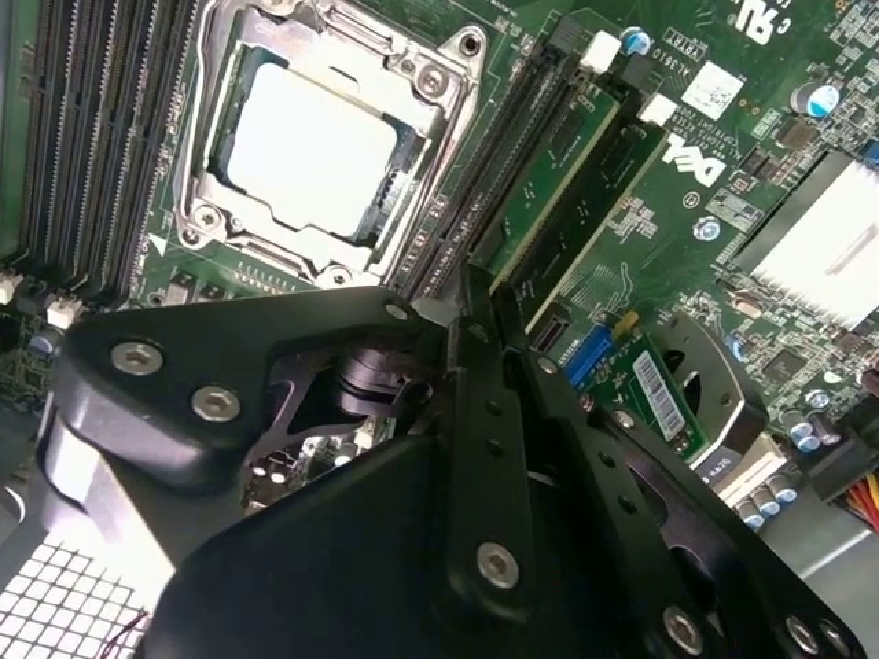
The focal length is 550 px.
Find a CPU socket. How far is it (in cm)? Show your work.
Location: (327, 124)
Edges: (191, 118), (448, 165)
Span in pixels = sqrt((448 - 191)^2 + (165 - 118)^2) = 261 px
True span: about 7.7 cm
Distance = focal length * true span / span in pixels = 550 * 7.7 / 261 = 16.2 cm
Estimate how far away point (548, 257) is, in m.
0.16
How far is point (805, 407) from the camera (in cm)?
20.8
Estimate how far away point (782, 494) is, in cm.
22.2
